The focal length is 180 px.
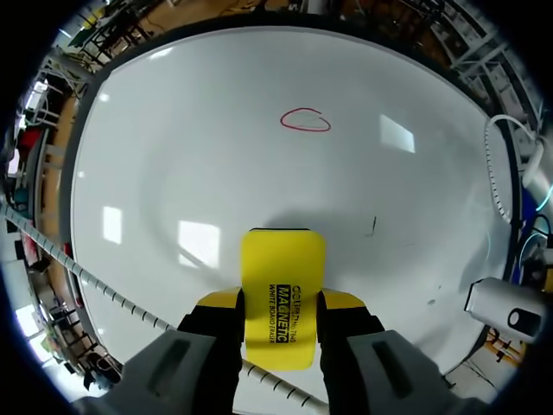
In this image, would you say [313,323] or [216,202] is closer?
[313,323]

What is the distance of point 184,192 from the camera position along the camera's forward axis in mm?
148

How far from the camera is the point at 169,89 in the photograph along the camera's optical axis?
0.482 ft

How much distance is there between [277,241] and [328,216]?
66 millimetres

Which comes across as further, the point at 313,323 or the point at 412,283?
the point at 412,283

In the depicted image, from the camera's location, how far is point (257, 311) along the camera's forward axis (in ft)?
0.299

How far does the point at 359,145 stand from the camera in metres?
0.145

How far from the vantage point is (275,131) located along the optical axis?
14.6 cm

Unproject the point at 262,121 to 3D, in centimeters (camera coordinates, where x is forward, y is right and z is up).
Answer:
(14.6, -1.7, 7.9)

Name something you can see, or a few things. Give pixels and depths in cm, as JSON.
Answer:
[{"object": "eraser", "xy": [284, 286], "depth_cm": 9.2}]

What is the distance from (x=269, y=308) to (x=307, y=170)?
0.350ft

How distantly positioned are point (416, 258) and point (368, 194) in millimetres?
90

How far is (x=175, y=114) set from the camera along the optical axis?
147 mm

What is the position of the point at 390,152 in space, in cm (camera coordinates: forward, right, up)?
(14.4, 10.5, 5.6)

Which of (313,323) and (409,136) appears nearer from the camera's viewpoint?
(313,323)

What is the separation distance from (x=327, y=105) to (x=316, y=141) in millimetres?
40

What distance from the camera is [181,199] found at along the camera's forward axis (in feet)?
0.486

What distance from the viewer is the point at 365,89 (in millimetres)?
143
